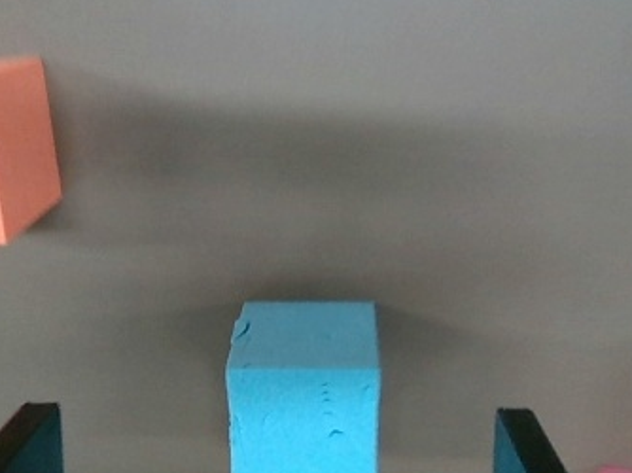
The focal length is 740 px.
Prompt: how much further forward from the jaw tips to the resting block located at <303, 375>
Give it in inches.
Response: About 4.3 inches.

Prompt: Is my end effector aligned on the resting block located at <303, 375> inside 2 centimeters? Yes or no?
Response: No.

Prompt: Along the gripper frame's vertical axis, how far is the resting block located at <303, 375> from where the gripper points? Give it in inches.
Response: Down by 1.3 inches.

